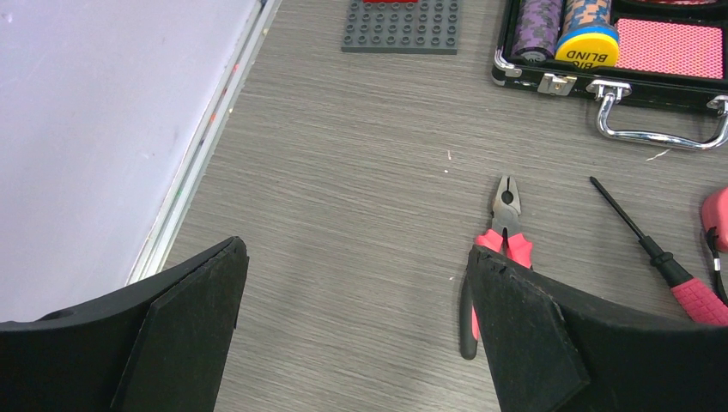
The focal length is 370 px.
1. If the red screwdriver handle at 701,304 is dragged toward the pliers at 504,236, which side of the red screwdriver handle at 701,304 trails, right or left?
right
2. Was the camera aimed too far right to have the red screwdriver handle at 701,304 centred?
no
